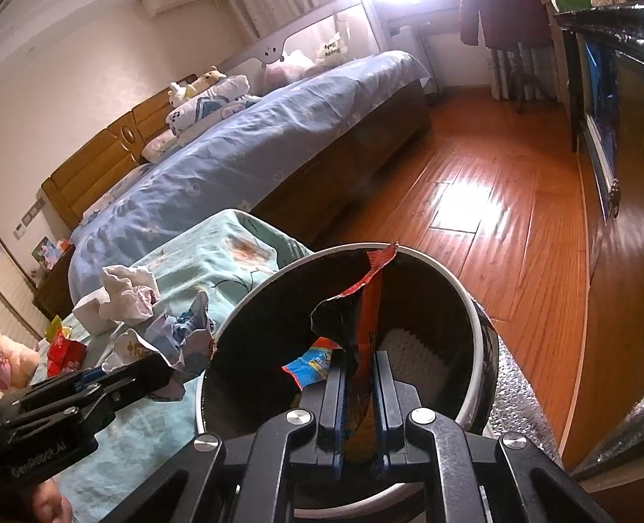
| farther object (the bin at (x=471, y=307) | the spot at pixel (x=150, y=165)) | spot at pixel (x=150, y=165) |
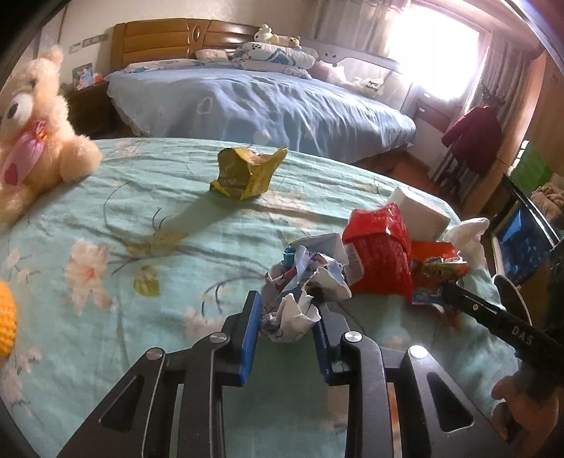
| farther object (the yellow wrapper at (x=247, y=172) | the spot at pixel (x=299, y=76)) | spot at pixel (x=299, y=76) |
